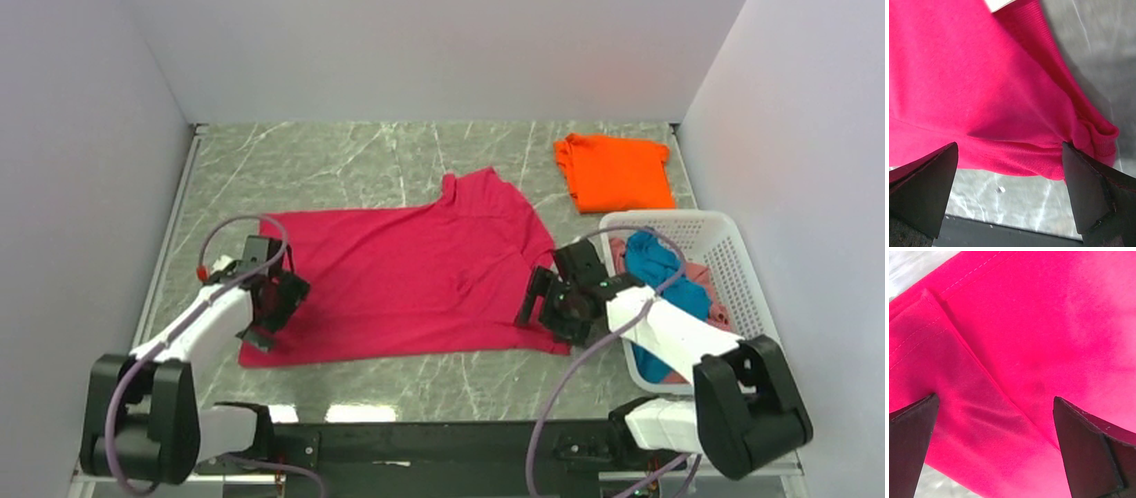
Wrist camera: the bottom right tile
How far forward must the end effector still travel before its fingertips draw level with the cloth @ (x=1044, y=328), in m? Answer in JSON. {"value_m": 0.038}
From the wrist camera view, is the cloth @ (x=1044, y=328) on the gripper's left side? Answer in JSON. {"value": false}
